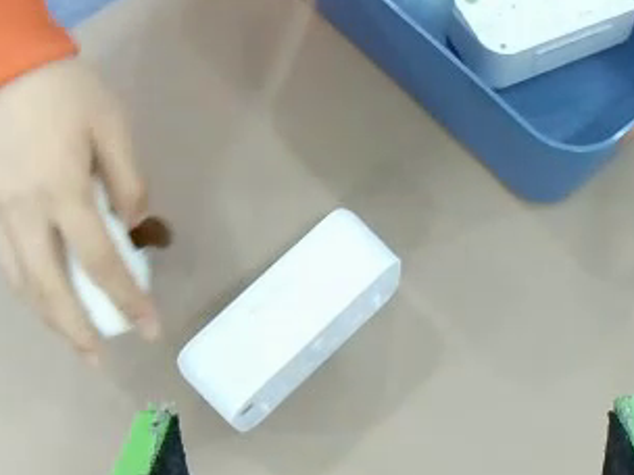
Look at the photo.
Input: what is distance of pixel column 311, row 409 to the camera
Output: 46.3 cm
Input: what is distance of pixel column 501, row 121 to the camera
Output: 44.4 cm
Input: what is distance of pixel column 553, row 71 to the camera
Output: 53.1 cm
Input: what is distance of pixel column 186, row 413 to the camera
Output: 46.8 cm
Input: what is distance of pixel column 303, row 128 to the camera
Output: 53.7 cm
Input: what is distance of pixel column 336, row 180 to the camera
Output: 51.9 cm
